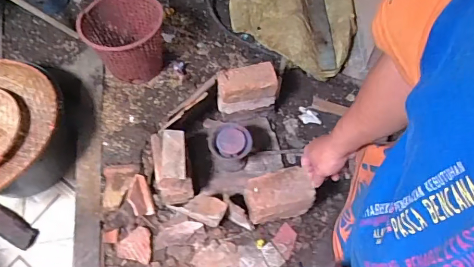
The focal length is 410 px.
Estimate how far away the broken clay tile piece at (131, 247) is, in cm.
133.5
